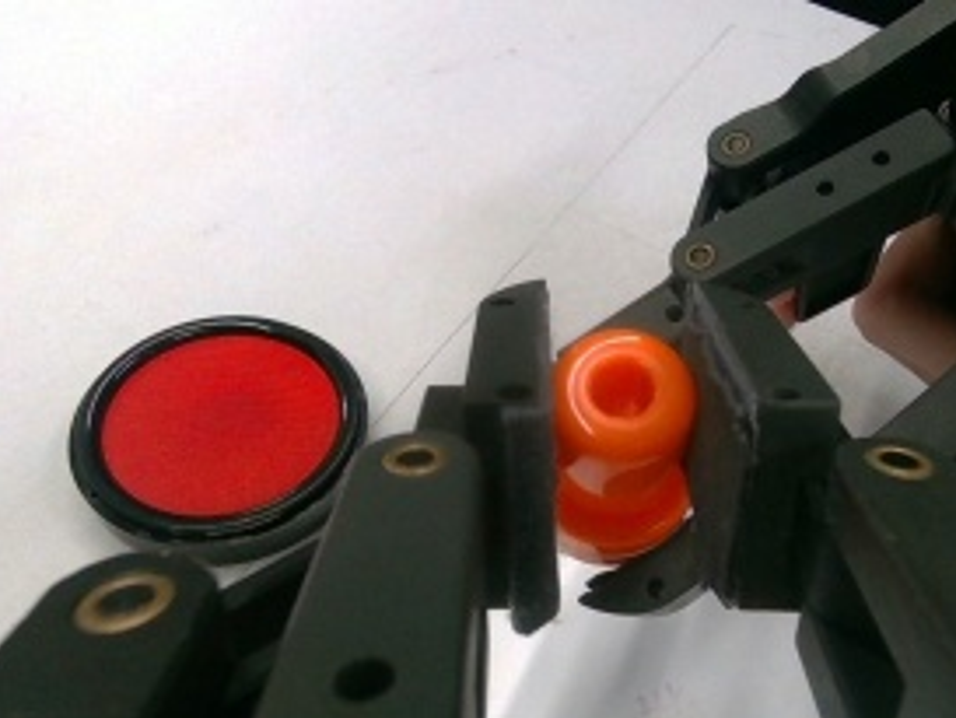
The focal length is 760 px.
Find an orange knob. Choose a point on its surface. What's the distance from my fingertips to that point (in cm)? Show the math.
Where the fingertips would meet: at (597, 387), depth ≈ 10.8 cm
Orange knob: at (621, 380), depth ≈ 10.4 cm
Ahead = object depth - fingertip depth = 10.4 - 10.8 = -0.4 cm
Right of the fingertips ≈ 0.3 cm
Down from the fingertips ≈ -0.1 cm
Total distance = sqrt(ahead^2 + right^2 + down^2) = sqrt((-0.4)^2 + 0.3^2 + (-0.1)^2) = 0.5 cm
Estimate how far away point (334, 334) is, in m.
0.224
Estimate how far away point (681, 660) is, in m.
0.182
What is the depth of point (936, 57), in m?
0.129
